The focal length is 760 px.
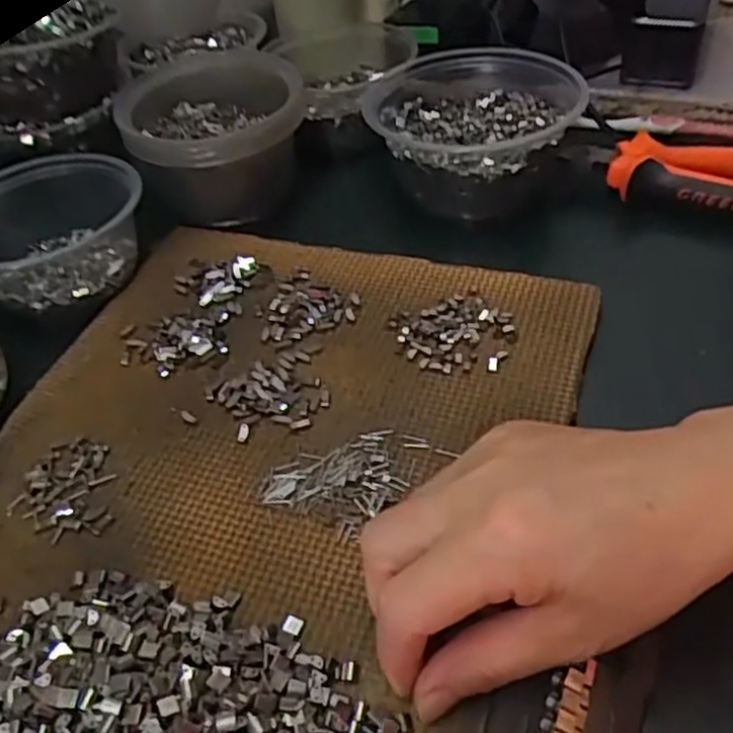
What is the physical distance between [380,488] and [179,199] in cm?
24.5

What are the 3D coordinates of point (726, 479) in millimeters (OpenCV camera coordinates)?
(111, 35, 234)

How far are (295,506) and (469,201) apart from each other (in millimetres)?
233

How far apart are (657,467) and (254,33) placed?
49.2 cm

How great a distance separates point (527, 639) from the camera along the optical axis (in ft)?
0.776

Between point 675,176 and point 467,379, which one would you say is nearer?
point 467,379

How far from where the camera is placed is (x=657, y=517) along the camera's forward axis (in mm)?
226

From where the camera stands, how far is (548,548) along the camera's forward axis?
22.2 centimetres

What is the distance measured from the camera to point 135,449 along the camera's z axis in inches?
14.02

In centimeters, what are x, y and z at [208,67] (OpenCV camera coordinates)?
(-10.5, -19.9, 50.4)

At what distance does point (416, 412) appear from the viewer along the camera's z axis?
357 millimetres

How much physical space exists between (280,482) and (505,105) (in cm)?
31.4

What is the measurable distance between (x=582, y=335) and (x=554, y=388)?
3.9 cm

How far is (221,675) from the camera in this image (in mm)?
260

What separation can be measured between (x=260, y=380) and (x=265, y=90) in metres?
0.221

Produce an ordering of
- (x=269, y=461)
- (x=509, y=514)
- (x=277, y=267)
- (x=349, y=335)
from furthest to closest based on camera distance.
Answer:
(x=277, y=267) → (x=349, y=335) → (x=269, y=461) → (x=509, y=514)

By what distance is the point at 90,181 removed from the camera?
46.2 centimetres

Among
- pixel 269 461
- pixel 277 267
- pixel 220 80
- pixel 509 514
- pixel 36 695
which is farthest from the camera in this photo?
pixel 220 80

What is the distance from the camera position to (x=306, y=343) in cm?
39.5

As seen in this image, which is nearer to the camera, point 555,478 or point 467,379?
point 555,478

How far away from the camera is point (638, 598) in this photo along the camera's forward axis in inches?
9.03

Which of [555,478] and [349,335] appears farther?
[349,335]

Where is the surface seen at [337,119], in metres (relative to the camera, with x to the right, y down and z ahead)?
(-0.020, -0.169, 0.520)
